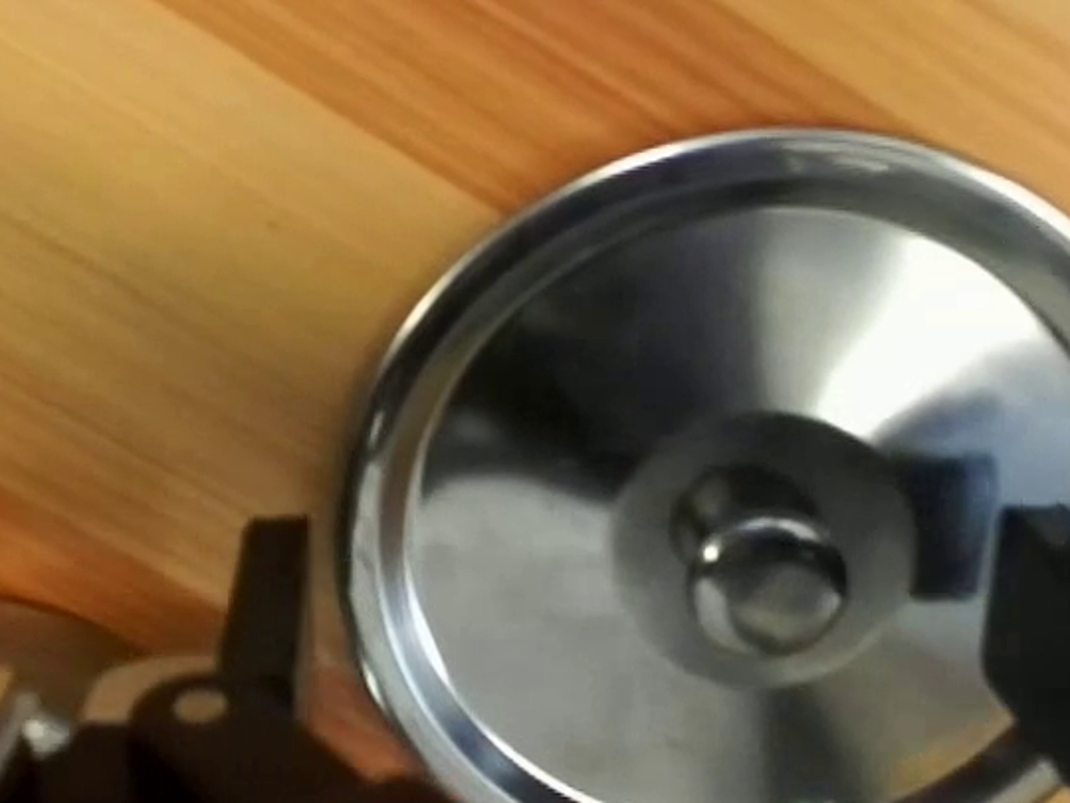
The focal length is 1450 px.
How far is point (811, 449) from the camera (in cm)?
16.3
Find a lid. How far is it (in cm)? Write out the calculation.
Position in the image: (791, 351)
Edges: (433, 293), (977, 651)
Apparent size = sqrt((977 - 433)**2 + (651 - 293)**2) = 651 px
Actual size ~ 7.7 cm
Distance = focal length * actual size / apparent size = 1450 * 7.7 / 651 = 17.2 cm
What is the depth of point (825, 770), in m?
0.178
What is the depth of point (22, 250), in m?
0.162
